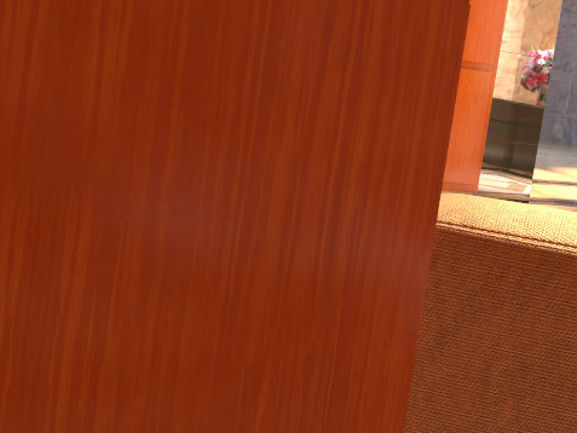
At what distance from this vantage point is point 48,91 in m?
0.38

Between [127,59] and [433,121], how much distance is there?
14 centimetres

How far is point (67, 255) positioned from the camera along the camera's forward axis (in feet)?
1.29

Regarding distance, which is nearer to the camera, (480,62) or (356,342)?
(356,342)

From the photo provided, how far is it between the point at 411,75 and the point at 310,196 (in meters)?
0.07

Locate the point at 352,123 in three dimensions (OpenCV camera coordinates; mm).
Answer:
(26, -38, 437)

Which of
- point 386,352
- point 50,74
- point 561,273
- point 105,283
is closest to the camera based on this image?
point 50,74

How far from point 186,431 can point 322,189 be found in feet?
0.36

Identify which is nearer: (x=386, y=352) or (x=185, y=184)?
(x=185, y=184)

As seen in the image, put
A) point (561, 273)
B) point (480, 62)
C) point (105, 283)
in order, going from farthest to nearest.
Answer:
point (480, 62) → point (561, 273) → point (105, 283)

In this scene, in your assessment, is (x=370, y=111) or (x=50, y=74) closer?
(x=50, y=74)

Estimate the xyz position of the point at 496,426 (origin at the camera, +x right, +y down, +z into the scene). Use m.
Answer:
(0.20, 0.20, 1.02)

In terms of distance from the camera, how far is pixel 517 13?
6962mm

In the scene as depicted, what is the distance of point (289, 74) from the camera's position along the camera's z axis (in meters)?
0.42

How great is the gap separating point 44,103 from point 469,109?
667 cm

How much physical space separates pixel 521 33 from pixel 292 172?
687cm

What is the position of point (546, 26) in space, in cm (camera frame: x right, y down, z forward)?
(174, -129, 710)

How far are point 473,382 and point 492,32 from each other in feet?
20.0

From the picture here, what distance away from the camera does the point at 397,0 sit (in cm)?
43

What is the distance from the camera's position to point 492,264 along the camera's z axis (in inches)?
38.9

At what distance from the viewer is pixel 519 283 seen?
3.22 feet

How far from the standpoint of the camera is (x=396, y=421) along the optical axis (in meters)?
0.48

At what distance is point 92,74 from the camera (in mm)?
383
